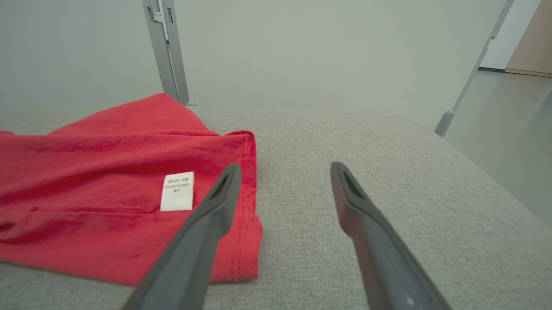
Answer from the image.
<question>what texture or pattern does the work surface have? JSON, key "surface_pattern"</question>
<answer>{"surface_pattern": "fine grey speckle"}</answer>
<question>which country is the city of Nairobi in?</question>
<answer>Kenya</answer>
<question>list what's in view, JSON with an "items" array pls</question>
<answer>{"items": ["red cloth", "small white label with dark text", "two dark gripper fingers", "grey speckled surface", "pale wall or panel", "metal brackets"]}</answer>
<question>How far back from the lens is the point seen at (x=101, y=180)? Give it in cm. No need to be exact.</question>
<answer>~19 cm.</answer>
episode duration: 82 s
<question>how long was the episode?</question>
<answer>82 seconds</answer>
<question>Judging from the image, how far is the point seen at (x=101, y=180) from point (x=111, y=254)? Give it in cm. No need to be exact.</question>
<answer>~7 cm.</answer>
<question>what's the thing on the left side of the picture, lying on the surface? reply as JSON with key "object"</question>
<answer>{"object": "folded red cloth"}</answer>
